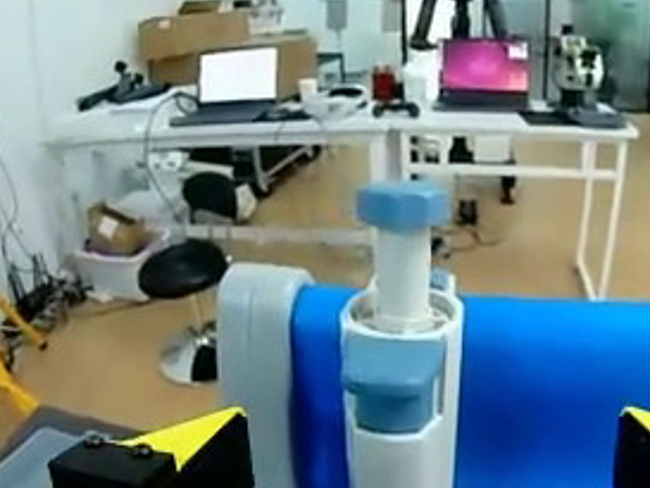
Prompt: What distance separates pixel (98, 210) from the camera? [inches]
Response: 81.8 inches

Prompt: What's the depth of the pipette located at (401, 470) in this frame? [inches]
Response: 3.7 inches

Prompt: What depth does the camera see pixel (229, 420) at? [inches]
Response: 4.1 inches

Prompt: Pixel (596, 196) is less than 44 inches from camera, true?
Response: No

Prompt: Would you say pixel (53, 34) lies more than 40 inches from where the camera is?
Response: Yes

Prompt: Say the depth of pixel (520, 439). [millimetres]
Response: 118 millimetres

